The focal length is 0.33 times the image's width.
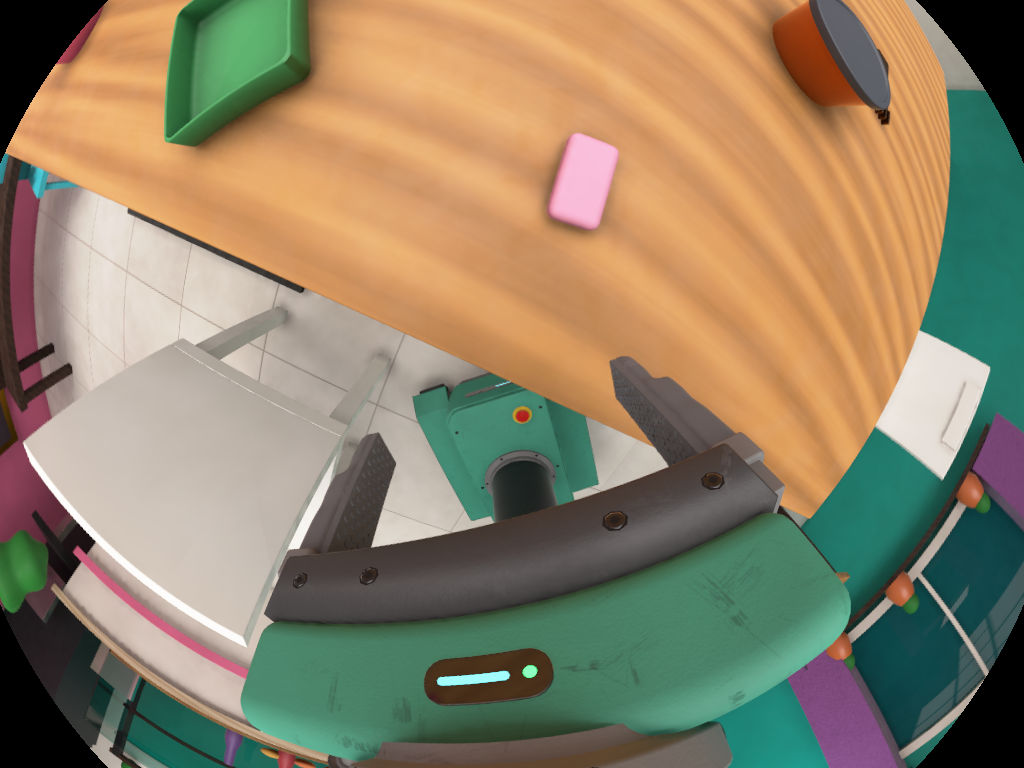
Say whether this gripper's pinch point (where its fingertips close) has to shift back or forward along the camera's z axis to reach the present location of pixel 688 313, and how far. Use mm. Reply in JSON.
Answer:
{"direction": "forward", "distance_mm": 39}

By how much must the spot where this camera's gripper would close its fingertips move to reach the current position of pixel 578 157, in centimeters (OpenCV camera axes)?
(4.0, -12.6, -1.4)

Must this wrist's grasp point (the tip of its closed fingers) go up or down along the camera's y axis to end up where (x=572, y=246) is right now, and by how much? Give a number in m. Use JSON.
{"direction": "up", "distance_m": 0.089}

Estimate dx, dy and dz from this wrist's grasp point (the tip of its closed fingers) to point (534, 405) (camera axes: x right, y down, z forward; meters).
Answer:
(0.062, 0.038, 0.661)

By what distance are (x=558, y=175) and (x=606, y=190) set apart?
1.00 inches

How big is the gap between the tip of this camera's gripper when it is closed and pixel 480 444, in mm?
711

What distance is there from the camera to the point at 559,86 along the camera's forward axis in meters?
0.130

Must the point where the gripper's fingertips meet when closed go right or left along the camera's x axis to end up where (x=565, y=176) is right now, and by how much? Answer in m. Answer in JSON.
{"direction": "right", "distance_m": 0.033}

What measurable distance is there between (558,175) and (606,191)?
0.026 metres

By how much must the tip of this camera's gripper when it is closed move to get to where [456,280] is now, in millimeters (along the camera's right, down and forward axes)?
(-22, -70, 20)

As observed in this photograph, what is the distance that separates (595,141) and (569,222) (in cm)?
4.7

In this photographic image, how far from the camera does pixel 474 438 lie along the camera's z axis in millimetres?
836

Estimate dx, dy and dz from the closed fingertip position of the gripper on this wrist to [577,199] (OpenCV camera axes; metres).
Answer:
(0.039, -0.105, -0.005)

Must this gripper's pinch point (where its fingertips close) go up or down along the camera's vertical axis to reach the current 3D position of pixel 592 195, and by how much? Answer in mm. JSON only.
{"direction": "up", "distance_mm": 108}

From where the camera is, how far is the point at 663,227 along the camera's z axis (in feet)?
0.550

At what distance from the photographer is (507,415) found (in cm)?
81.8

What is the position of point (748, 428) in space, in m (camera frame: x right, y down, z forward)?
(0.203, 0.038, 0.237)

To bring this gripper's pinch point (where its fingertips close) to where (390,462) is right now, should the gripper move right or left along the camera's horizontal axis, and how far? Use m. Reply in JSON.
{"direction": "left", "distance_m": 0.051}

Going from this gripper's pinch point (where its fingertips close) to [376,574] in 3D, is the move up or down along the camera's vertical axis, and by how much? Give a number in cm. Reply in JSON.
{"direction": "down", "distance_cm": 2.4}

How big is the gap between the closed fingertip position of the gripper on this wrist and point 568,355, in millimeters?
67
